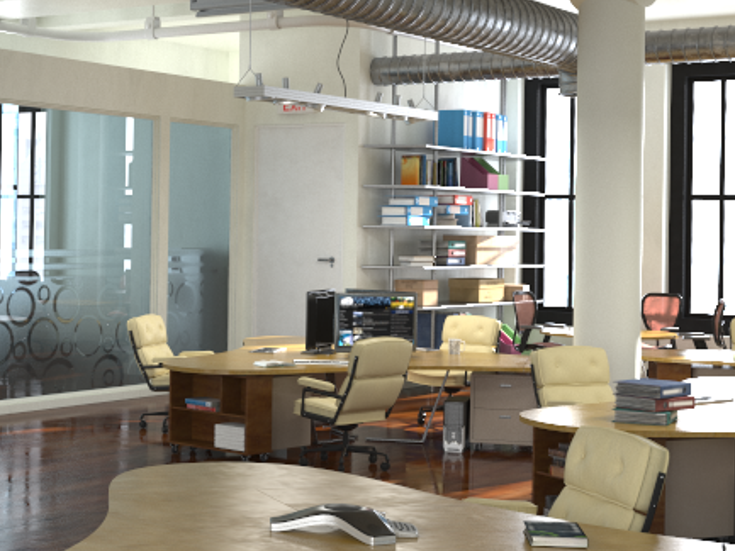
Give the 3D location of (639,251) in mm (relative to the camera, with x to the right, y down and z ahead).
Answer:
(2123, -197, 12333)

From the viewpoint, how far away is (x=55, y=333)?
48.8ft

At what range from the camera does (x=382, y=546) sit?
5228 mm

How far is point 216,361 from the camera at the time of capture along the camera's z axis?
39.8ft

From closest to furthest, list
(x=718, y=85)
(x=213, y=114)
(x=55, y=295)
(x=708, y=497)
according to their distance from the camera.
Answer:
(x=708, y=497), (x=55, y=295), (x=213, y=114), (x=718, y=85)

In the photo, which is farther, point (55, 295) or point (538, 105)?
point (538, 105)

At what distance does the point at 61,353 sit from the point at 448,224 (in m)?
4.96

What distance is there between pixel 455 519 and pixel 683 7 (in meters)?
13.0

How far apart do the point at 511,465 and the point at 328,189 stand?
5.67 metres

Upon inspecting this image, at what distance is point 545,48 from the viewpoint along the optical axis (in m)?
13.1

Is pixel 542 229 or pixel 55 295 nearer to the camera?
pixel 55 295

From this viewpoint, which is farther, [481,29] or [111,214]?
[111,214]

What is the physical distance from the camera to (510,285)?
19.0 metres

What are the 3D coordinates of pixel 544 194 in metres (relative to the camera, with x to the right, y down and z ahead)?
(2.18, -1.04, 19.37)

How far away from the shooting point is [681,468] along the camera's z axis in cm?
902

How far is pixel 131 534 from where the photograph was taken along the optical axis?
17.2 ft

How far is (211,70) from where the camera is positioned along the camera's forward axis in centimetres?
2172

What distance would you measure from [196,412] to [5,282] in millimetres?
3066

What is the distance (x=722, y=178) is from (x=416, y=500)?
13.5m

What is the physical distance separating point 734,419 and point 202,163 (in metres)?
8.89

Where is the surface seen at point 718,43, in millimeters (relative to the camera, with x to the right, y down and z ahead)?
(3191, -2148, 14297)

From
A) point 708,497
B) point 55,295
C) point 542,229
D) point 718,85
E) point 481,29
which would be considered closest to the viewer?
point 708,497

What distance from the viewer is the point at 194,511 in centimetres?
573
